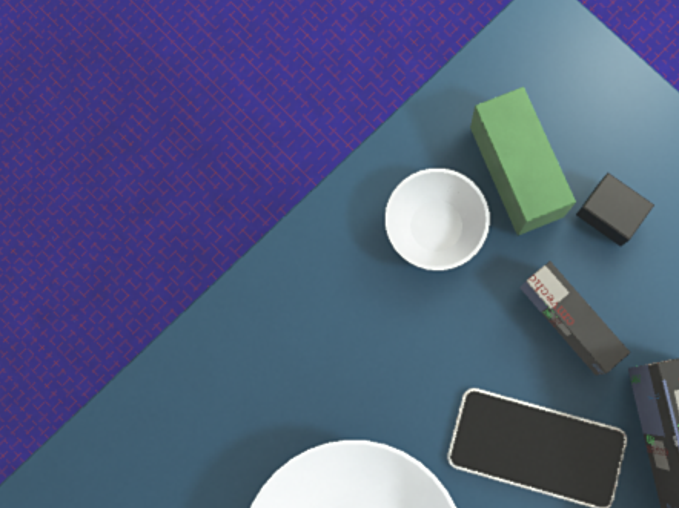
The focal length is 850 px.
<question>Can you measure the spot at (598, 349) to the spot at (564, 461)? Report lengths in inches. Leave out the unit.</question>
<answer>4.1</answer>
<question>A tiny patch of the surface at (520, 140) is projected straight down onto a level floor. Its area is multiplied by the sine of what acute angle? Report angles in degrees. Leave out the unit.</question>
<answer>90</answer>
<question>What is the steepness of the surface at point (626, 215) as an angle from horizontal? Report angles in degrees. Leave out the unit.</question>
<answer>0</answer>
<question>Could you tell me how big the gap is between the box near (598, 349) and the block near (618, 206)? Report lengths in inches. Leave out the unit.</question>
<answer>2.3</answer>
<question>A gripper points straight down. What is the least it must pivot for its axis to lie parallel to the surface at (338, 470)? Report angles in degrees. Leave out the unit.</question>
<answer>46</answer>
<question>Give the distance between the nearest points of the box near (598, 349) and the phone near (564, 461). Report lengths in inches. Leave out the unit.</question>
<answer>1.6</answer>
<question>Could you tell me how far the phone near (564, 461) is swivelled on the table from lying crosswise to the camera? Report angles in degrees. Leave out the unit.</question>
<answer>16</answer>
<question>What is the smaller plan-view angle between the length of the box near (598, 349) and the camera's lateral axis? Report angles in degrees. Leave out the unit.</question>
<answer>51</answer>
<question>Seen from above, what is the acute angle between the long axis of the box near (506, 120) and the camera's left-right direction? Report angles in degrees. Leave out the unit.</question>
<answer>69</answer>
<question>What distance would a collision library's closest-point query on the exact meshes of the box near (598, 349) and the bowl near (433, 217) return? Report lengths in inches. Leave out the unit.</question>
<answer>1.9</answer>
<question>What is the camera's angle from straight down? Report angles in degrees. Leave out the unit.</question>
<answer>11</answer>
